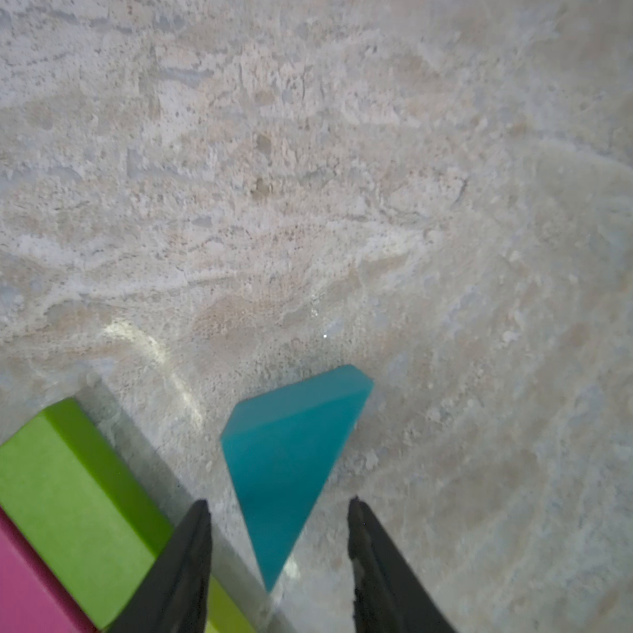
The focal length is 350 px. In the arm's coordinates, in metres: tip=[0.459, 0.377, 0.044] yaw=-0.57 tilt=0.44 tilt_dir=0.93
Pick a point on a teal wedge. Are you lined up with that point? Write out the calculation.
Teal wedge: pixel (286, 460)
Spot straight below the gripper: (286, 510)
Gap right in the picture ≈ 0.000 m
Gap up in the picture ≈ 0.013 m
Picture right, in the arm's axes = (cos(yaw), sin(yaw)) = (cos(-0.57), sin(-0.57)) = (0.842, -0.540)
Picture up, in the arm's axes = (-sin(yaw), cos(yaw)) = (0.540, 0.842)
Move = gap right × picture right + gap up × picture up = 0.000 × (0.842, -0.540) + 0.013 × (0.540, 0.842) = (0.007, 0.011) m
Target = tip + move = (0.459, 0.377) + (0.007, 0.011) = (0.466, 0.388) m
Distance to move = √(0.007² + 0.011²) = 0.013 m
Lined up (within 0.02 m)? 0.013 < 0.02, so yes
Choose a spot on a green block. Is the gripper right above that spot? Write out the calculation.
Green block: pixel (64, 482)
Spot straight below the gripper: (286, 510)
Gap right in the picture ≈ -0.067 m
Gap up in the picture ≈ 0.003 m
Picture right, in the arm's axes = (cos(yaw), sin(yaw)) = (cos(-0.57), sin(-0.57)) = (0.842, -0.540)
Picture up, in the arm's axes = (-sin(yaw), cos(yaw)) = (0.540, 0.842)
Move = gap right × picture right + gap up × picture up = -0.067 × (0.842, -0.540) + 0.003 × (0.540, 0.842) = (-0.055, 0.039) m
Target = tip + move = (0.459, 0.377) + (-0.055, 0.039) = (0.404, 0.416) m
Distance to move = √((-0.055)² + 0.039²) = 0.067 m
Lined up (within 0.02 m)? 0.067 ≥ 0.02, so no
